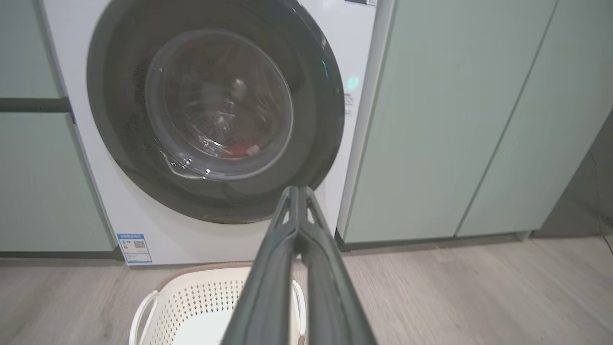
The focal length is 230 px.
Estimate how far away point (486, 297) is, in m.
0.690
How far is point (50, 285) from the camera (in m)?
0.611
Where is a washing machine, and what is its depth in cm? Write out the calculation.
Location: (213, 84)
Opposite edges: (78, 132), (353, 132)
Apparent size = 353 - 78 = 275 px
Real size ~ 59.2 cm
Distance = focal length * real size / apparent size = 230 * 59.2 / 275 = 49.5 cm
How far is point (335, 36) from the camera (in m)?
0.452
